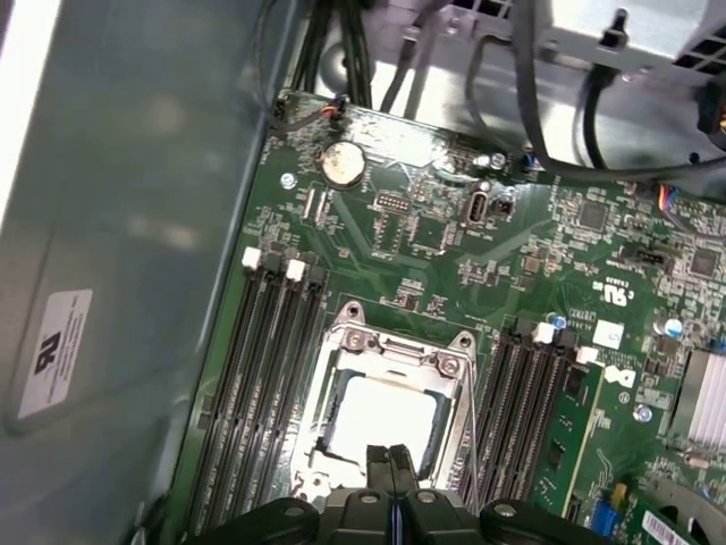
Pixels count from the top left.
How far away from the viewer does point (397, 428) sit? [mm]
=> 208 mm
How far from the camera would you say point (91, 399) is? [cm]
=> 12.9 cm
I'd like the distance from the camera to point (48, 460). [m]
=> 0.116 m
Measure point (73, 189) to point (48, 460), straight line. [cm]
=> 7.3 cm
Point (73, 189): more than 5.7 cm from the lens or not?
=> yes
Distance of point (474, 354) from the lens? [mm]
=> 215 mm
